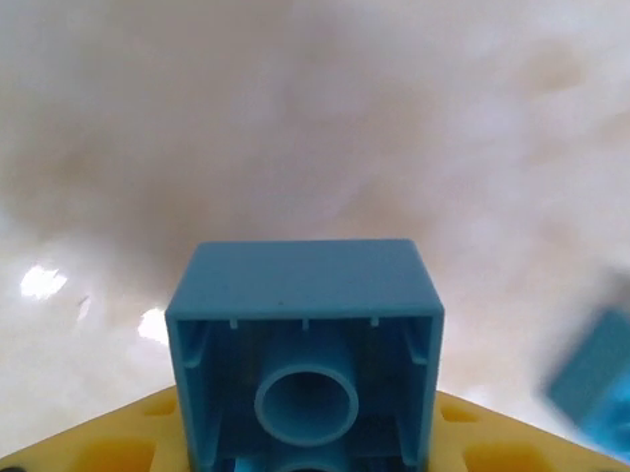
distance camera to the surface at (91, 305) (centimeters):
12.5
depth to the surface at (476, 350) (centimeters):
14.1
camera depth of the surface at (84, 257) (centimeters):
12.2
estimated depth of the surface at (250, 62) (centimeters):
11.5
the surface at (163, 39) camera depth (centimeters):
11.2
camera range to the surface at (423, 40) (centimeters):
11.8
